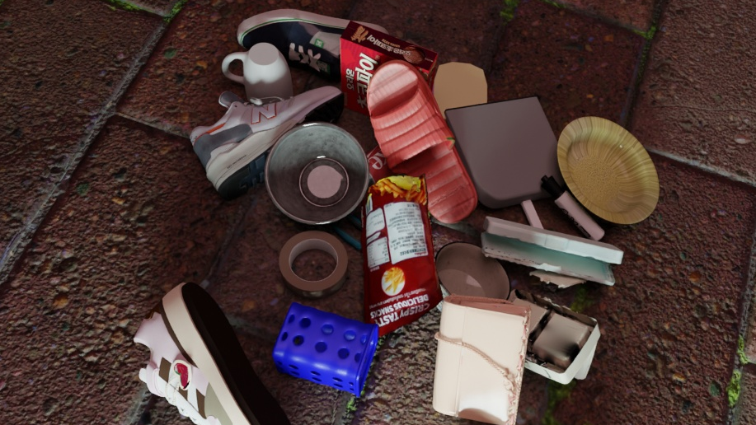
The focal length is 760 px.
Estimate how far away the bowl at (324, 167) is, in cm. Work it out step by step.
Edge pixels: (264, 174), (370, 174)
Physical size across the view ~ 15.1 cm
Size in the image = 370 - 264 = 106 px
Depth = focal length * physical size / size in the image = 760 * 15.1 / 106 = 108.3 cm
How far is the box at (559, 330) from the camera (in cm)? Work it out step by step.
Edge pixels: (507, 298), (600, 336)
Physical size across the view ~ 13.9 cm
Size in the image = sqrt((600 - 507)**2 + (336 - 298)**2) = 100 px
Depth = focal length * physical size / size in the image = 760 * 13.9 / 100 = 105.6 cm
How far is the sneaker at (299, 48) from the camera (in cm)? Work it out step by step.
Edge pixels: (237, 29), (339, 50)
Physical size across the view ~ 16.3 cm
Size in the image = sqrt((339 - 237)**2 + (50 - 29)**2) = 104 px
Depth = focal length * physical size / size in the image = 760 * 16.3 / 104 = 119.1 cm
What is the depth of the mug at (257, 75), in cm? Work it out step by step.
Edge pixels: (222, 71), (290, 71)
Physical size across the view ~ 10.3 cm
Size in the image = 290 - 222 = 68 px
Depth = focal length * physical size / size in the image = 760 * 10.3 / 68 = 115.1 cm
